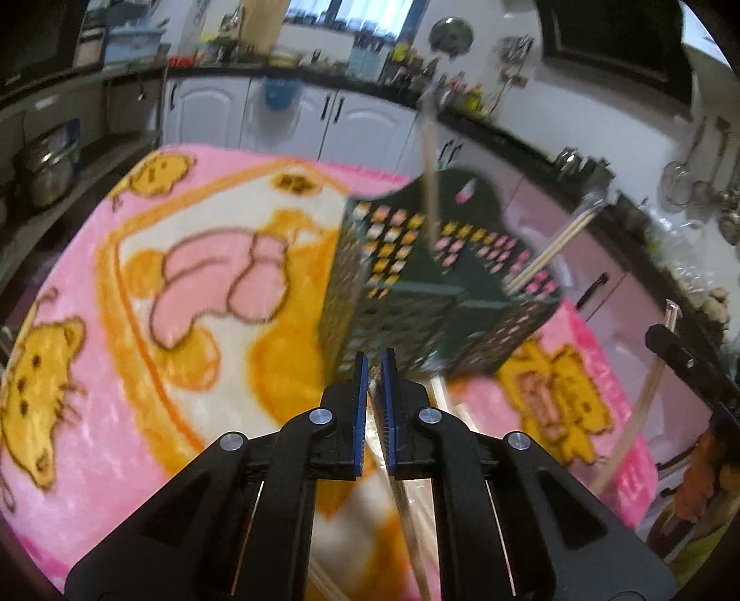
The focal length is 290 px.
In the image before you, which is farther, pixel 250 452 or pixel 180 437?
pixel 180 437

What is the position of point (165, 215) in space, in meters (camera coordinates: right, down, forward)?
(-0.267, -0.103, 0.293)

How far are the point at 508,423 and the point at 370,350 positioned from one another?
163 millimetres

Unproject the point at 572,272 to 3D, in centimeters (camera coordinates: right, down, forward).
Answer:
(44.7, -4.9, 51.3)

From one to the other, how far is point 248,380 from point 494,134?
110.0cm

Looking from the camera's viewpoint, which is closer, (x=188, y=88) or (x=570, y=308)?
(x=570, y=308)

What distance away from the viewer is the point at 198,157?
425mm

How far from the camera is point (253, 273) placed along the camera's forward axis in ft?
0.890

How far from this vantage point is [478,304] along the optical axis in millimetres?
176

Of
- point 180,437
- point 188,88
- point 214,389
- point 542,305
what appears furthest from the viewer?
point 188,88

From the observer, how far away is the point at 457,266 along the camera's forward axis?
0.783ft

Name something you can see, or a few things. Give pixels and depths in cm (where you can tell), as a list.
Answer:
- dark green perforated utensil basket (430, 277)
- pink cartoon blanket (138, 286): 20.8 cm

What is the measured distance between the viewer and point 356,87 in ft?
3.515

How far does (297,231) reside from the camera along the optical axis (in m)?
0.344

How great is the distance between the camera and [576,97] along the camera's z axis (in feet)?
2.773

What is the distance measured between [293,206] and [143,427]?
338 mm

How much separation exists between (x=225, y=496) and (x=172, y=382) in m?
0.165

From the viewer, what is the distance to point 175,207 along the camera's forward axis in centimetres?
30.9
